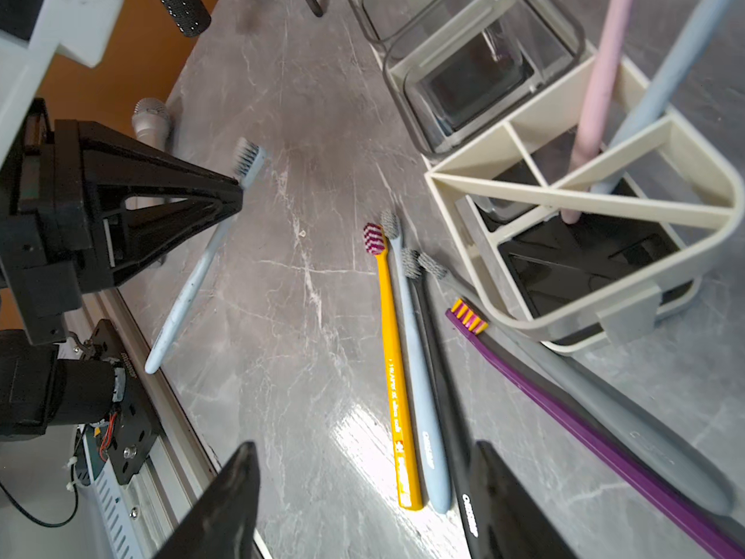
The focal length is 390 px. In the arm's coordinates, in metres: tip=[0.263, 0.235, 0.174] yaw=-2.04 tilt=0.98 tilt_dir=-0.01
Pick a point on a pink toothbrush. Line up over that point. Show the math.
Pink toothbrush: at (604, 70)
Going straight down, the gripper lands at: (523, 431)
Error right in the picture ≈ 0.070 m
Error up in the picture ≈ 0.115 m
Picture right, in the arm's axes = (cos(yaw), sin(yaw)) = (cos(-2.04), sin(-2.04)) = (-0.452, -0.892)
Picture up, in the arm's axes = (-sin(yaw), cos(yaw)) = (0.892, -0.452)
Move = error right * picture right + error up * picture up = 0.070 * (-0.452, -0.892) + 0.115 * (0.892, -0.452) = (0.071, -0.114) m
Target = tip + move = (0.263, 0.235) + (0.071, -0.114) = (0.334, 0.121) m
Length of the move = sqrt(0.071^2 + (-0.114)^2) = 0.134 m
Lined up to begin with (within 0.02 m)? 0.134 >= 0.02, so no
